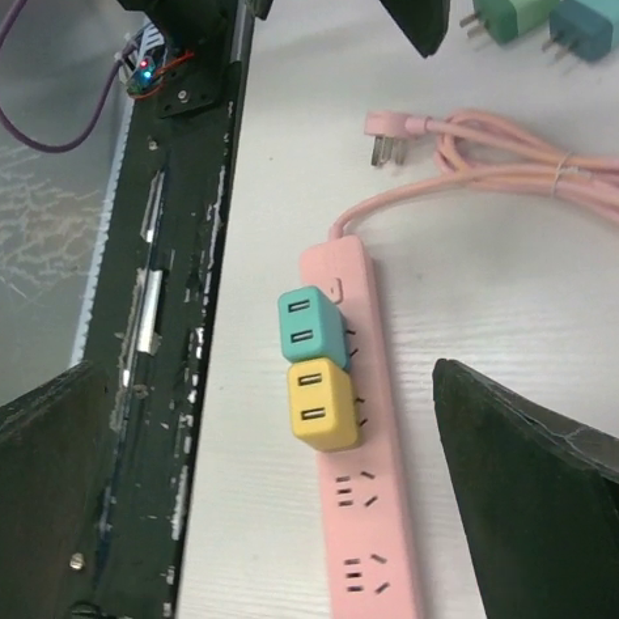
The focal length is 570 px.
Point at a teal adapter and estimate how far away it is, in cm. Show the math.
Location: (312, 327)
Endpoints: (308, 286), (315, 358)
Span in pixels = √((315 - 308)² + (358 - 286)²) = 72 px
Actual span ≈ 4.0 cm
Distance from the camera = focal length × actual span / span in pixels = 570 × 4.0 / 72 = 31.7 cm
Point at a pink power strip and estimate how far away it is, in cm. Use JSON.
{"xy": [371, 554], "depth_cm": 29.0}
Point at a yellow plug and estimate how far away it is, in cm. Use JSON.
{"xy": [319, 386], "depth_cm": 28.6}
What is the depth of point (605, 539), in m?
0.071
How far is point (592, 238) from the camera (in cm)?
32.6
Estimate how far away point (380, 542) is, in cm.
29.1
